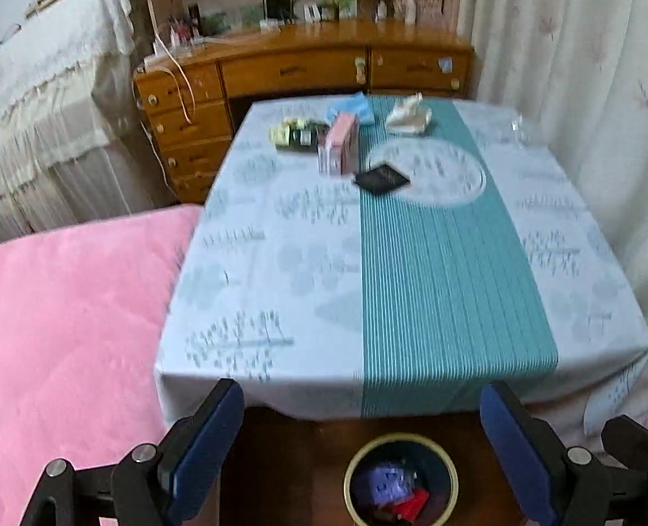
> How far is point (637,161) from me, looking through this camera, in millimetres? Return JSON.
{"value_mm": 357}
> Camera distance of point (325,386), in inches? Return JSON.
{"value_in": 13.6}
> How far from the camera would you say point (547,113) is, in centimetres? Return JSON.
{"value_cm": 59.6}
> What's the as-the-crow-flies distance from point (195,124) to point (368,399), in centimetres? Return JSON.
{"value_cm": 117.1}
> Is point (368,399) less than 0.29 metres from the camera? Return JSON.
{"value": false}
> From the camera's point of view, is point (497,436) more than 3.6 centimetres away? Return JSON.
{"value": true}
